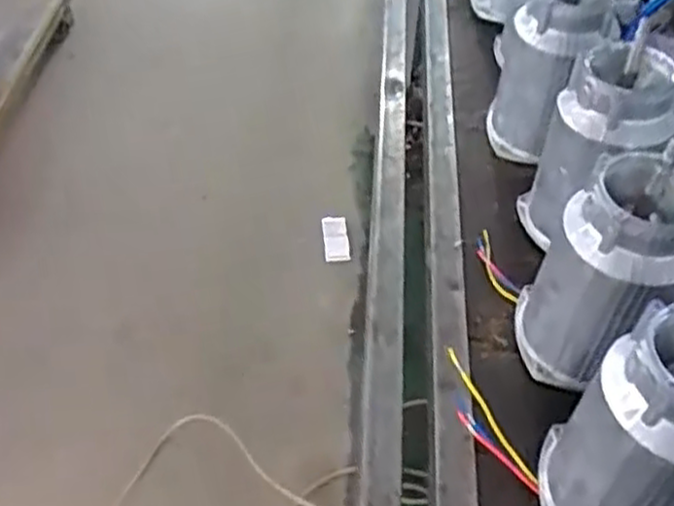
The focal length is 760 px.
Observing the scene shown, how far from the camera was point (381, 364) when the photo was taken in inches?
28.80

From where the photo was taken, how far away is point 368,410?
72.1 centimetres

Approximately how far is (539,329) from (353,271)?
121.3 cm

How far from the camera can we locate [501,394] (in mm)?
774

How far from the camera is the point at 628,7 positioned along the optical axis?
1.11 meters

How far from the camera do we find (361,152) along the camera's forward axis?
94.53 inches

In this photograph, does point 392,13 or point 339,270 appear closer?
point 392,13

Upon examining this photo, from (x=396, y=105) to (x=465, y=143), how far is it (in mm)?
138

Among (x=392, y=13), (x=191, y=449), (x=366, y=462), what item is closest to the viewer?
(x=366, y=462)

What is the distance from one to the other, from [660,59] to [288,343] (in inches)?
53.98

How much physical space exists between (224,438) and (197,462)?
81mm

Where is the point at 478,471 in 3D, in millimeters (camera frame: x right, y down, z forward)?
(128, 198, 692)

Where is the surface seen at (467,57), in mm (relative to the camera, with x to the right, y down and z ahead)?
(204, -305, 1195)

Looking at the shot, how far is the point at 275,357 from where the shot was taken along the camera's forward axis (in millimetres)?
1973

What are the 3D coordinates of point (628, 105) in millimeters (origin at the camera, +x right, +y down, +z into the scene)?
(278, -141, 732)

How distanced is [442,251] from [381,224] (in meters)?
0.08

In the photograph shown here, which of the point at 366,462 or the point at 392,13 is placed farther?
the point at 392,13

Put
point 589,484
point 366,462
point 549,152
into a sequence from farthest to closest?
point 549,152
point 366,462
point 589,484

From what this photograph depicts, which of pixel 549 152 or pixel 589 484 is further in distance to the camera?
pixel 549 152

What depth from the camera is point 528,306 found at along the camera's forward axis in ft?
2.55

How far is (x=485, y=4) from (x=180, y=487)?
3.633 feet

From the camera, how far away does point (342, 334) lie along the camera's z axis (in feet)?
6.37

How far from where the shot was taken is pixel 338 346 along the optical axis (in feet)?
6.41
